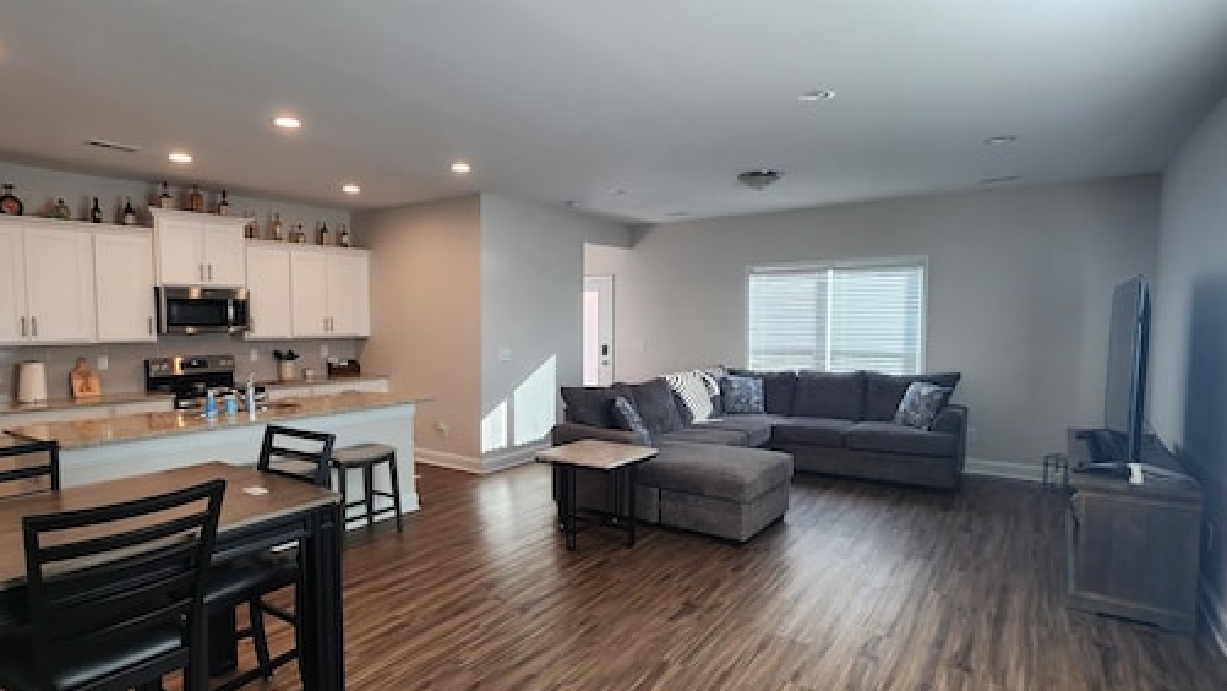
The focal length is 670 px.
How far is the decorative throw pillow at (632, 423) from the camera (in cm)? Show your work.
Edge pixels: (617, 396), (645, 444)
Physical span ~ 41.8 cm
Apparent span = sqrt((645 - 617)**2 + (444 - 396)**2) = 56 px
Distance from the camera = focal length * physical span / apparent span = 670 * 41.8 / 56 = 500.1 cm
